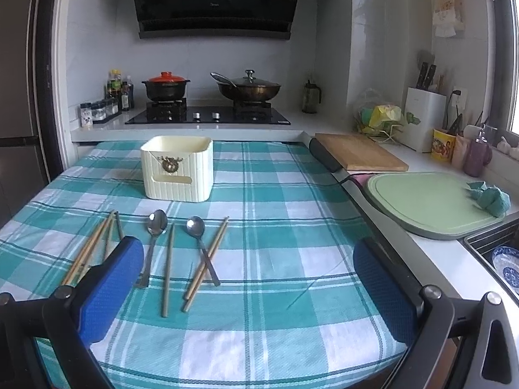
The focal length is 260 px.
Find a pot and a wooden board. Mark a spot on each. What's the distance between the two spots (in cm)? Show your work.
Pot: pixel (243, 89), depth ≈ 113.4 cm
Wooden board: pixel (354, 151), depth ≈ 74.1 cm
Difference across the image ≈ 45.8 cm
Depth difference = 113.4 - 74.1 = 39.3 cm
Total distance = √(difference across the image² + depth difference²) = √(45.8² + 39.3²) = 60.4 cm
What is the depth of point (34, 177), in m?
0.93
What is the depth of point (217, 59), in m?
1.44
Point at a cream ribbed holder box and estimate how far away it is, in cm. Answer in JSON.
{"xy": [177, 164], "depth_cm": 55.1}
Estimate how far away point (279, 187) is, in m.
0.68
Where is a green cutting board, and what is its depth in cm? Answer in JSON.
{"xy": [432, 205], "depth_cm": 43.9}
